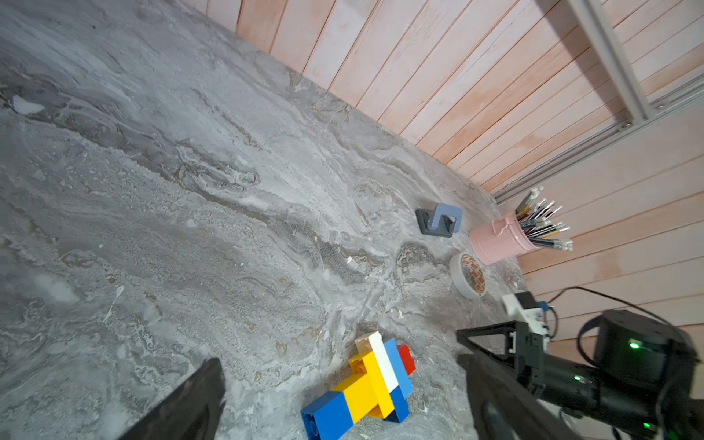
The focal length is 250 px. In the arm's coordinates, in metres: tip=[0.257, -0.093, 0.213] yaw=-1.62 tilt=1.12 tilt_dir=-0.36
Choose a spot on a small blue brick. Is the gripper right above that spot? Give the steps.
Small blue brick: at (326, 414)
Spot straight below the gripper: (234, 381)
Gap right in the picture ≈ 0.088 m
Gap up in the picture ≈ -0.026 m
Picture right, in the arm's axes = (cos(yaw), sin(yaw)) = (cos(-1.62), sin(-1.62)) = (-0.049, -0.999)
Picture up, in the arm's axes = (-sin(yaw), cos(yaw)) = (0.999, -0.049)
Move = gap right * picture right + gap up * picture up = 0.088 * (-0.049, -0.999) + (-0.026) * (0.999, -0.049) = (-0.030, -0.087) m
Goal = tip + move = (0.257, -0.093) + (-0.030, -0.087) = (0.227, -0.180) m
Length of the move = sqrt((-0.030)^2 + (-0.087)^2) = 0.092 m
Lined up (within 0.02 m)? 0.092 >= 0.02, so no
